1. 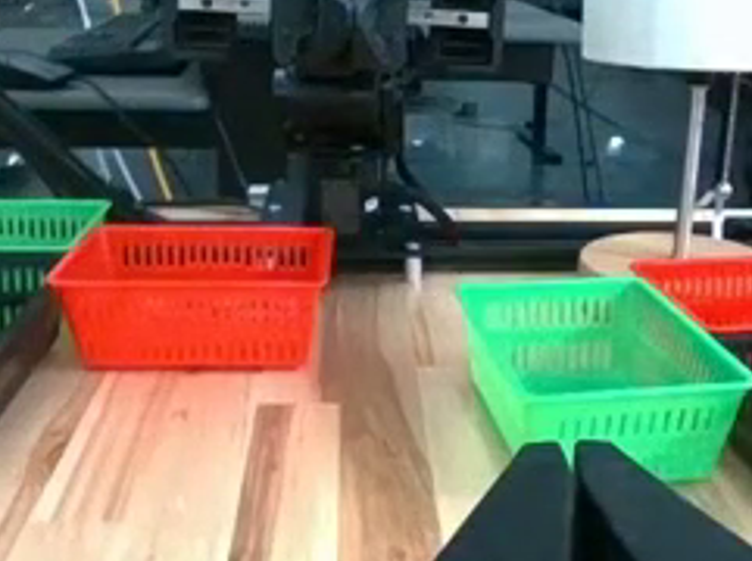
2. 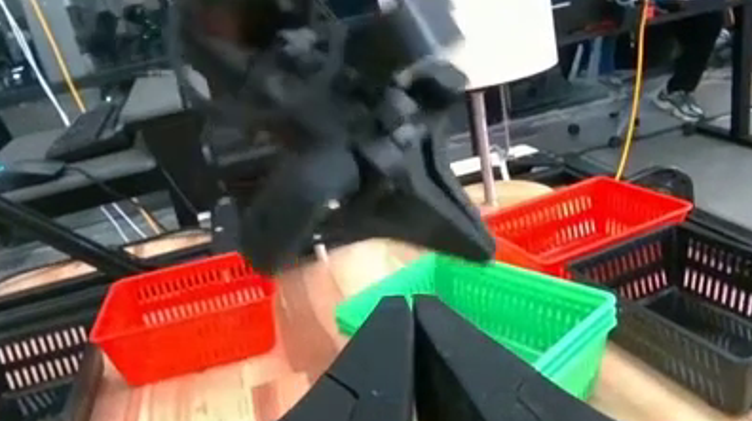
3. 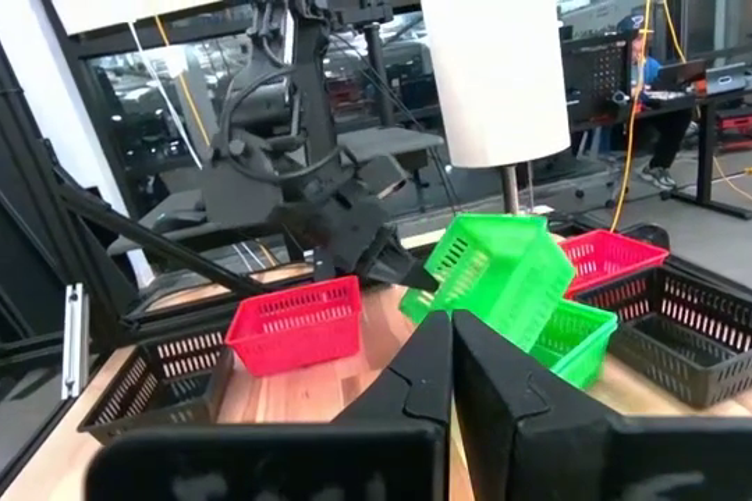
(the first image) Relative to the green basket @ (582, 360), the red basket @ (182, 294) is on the left in the image.
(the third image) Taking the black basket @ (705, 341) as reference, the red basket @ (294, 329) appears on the left side in the photo.
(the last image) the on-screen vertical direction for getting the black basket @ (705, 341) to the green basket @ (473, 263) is up
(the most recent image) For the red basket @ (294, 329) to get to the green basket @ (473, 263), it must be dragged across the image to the right.
